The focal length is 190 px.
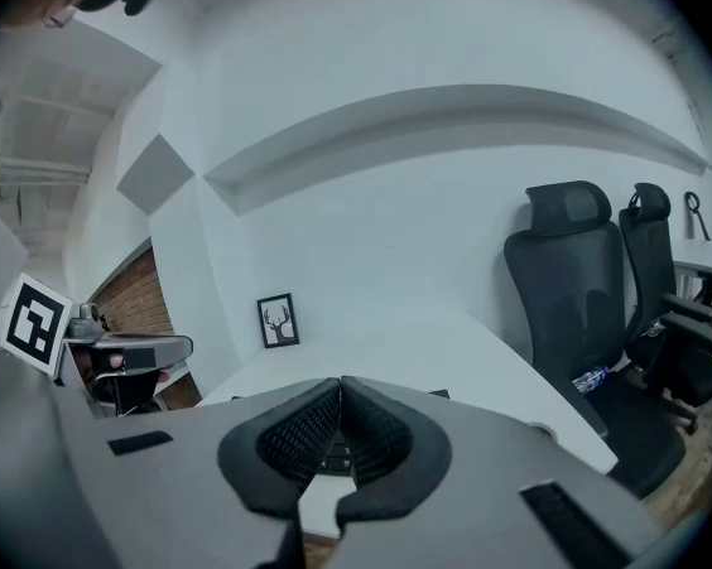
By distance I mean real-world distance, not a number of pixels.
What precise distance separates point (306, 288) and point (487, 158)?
2.689 feet

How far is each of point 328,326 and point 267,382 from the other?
12.31 inches

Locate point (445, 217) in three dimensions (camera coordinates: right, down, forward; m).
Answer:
(0.300, -0.223, 0.592)

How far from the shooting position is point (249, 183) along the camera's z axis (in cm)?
66.6

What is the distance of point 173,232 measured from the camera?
559mm

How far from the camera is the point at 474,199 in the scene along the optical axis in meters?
0.565

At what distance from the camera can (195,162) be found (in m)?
0.474

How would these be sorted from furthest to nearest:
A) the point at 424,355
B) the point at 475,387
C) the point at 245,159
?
the point at 245,159 → the point at 424,355 → the point at 475,387

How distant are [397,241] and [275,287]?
1.623 feet

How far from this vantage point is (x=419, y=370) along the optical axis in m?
0.408

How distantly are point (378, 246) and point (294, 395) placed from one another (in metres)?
0.597

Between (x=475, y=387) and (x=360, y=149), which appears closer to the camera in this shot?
(x=475, y=387)

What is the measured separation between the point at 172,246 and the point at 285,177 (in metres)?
0.546

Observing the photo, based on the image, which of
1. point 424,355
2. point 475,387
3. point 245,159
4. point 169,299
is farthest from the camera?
point 169,299

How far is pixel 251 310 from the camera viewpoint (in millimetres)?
701

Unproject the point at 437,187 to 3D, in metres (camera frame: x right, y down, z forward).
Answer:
(0.276, -0.325, 0.578)

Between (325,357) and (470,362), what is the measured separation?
39.9cm

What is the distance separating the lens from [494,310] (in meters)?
0.617

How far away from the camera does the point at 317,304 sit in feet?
2.330

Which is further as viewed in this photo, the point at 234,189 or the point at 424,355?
the point at 234,189

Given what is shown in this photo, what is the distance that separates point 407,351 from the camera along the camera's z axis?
0.499 metres

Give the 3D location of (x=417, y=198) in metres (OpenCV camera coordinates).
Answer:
(0.207, -0.286, 0.595)

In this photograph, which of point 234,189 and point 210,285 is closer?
point 210,285
